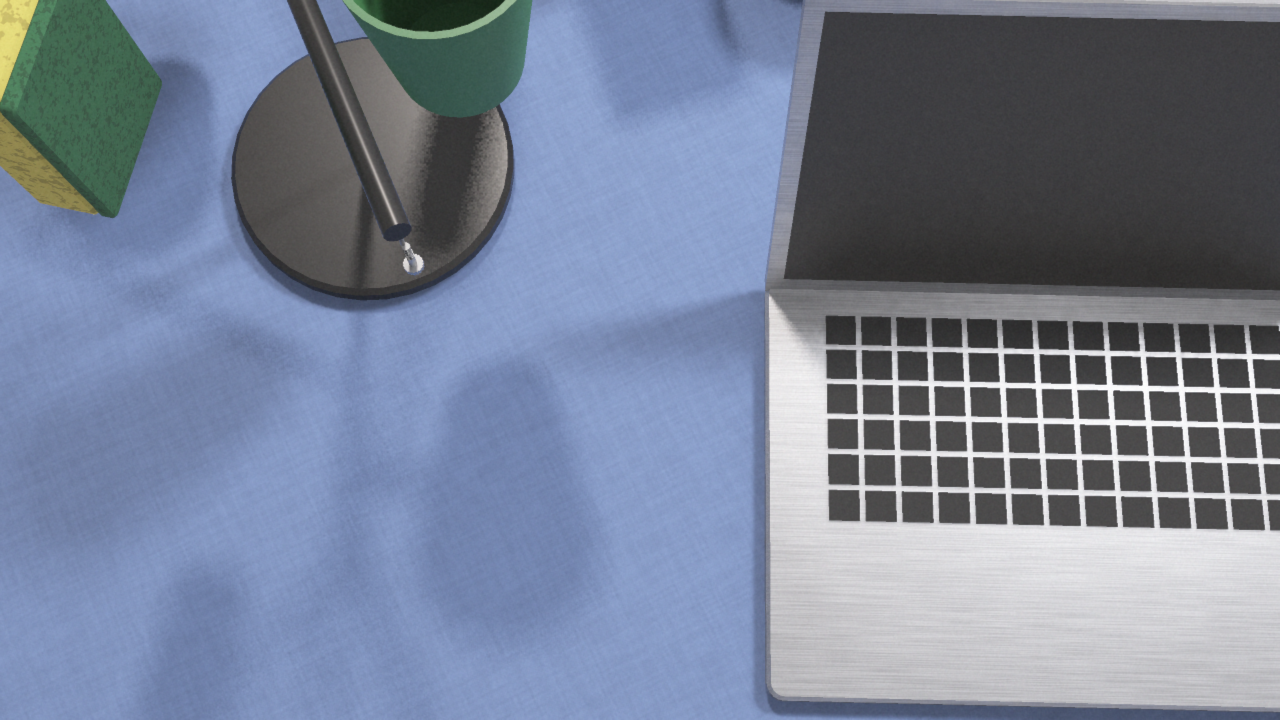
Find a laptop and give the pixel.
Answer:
(1026, 357)

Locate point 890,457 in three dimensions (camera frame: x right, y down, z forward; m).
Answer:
(0.131, 0.051, 0.728)

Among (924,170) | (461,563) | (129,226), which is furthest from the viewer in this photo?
(129,226)

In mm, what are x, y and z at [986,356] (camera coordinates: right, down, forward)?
(185, -2, 743)

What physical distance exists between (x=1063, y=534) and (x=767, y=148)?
0.872ft

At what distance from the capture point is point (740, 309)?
764 mm

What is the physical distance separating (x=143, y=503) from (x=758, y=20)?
43.6 cm

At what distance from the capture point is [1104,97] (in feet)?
2.085

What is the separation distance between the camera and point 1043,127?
0.652 m

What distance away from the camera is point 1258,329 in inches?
29.48

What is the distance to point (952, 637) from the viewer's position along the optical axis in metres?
0.703

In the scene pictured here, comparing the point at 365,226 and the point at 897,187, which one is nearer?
the point at 897,187

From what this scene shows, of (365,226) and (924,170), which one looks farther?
(365,226)

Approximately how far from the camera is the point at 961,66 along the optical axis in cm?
62.2

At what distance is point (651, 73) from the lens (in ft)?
2.635

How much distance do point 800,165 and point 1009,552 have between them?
227 mm

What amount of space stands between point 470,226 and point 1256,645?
1.516 ft

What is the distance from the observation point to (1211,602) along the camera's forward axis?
0.709m
